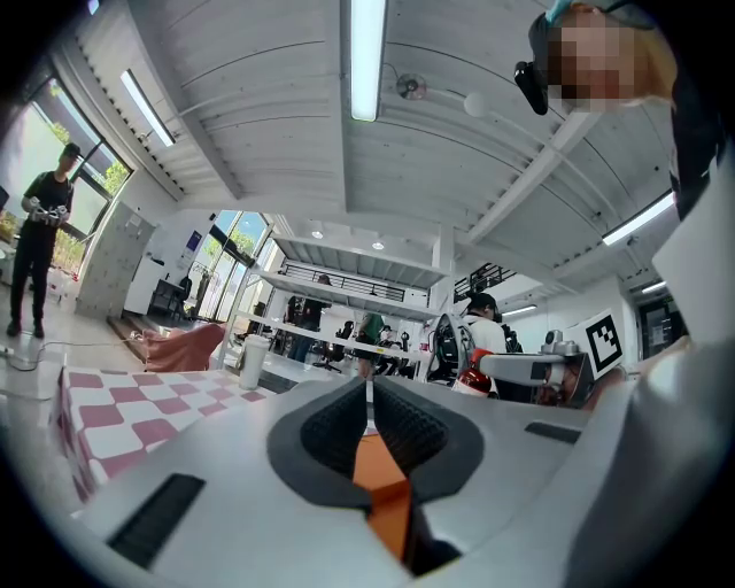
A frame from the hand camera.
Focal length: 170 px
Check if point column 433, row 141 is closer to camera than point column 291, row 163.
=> yes
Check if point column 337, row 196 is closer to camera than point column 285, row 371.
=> no
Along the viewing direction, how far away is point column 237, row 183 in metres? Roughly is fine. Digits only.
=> 2.2
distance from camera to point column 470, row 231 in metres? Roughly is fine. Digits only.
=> 2.3
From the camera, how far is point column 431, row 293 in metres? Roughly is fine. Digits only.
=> 2.2
